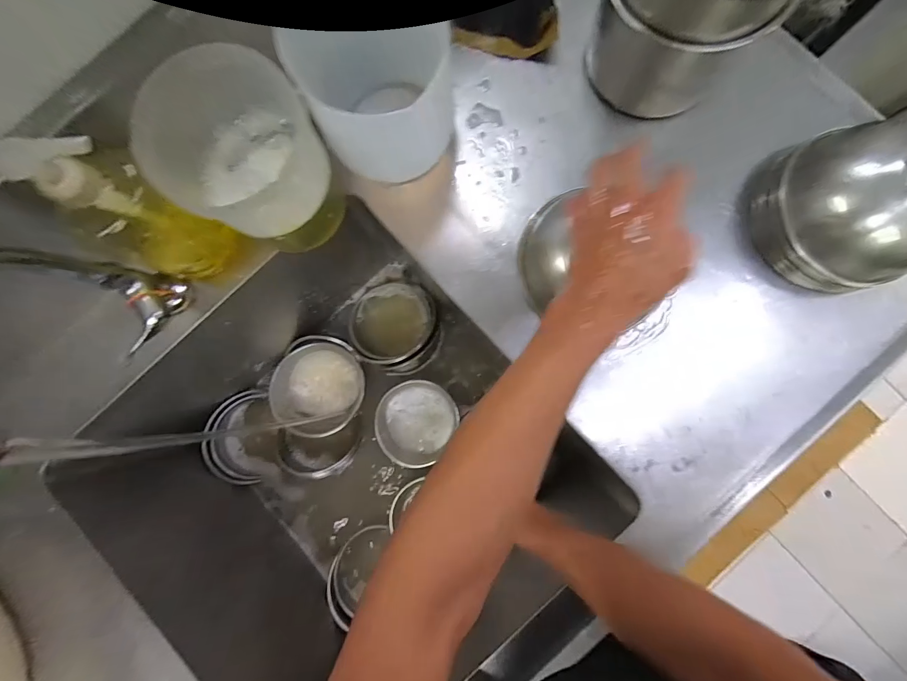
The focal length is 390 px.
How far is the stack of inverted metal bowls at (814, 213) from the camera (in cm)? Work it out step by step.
Edge pixels: (828, 130), (828, 294)
Physical size ≈ 16.6 cm
Size in pixels = 294 - 130 = 164 px
Distance = focal length * physical size / size in pixels = 390 * 16.6 / 164 = 39.5 cm
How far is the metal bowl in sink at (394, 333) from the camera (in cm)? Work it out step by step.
Edge pixels: (393, 281), (393, 374)
Physical size ≈ 17.4 cm
Size in pixels = 374 - 281 = 93 px
Distance = focal length * physical size / size in pixels = 390 * 17.4 / 93 = 73.0 cm
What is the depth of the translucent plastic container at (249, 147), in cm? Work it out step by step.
Edge pixels: (129, 149), (326, 149)
Physical size ≈ 18.3 cm
Size in pixels = 326 - 129 = 197 px
Distance = focal length * physical size / size in pixels = 390 * 18.3 / 197 = 36.2 cm
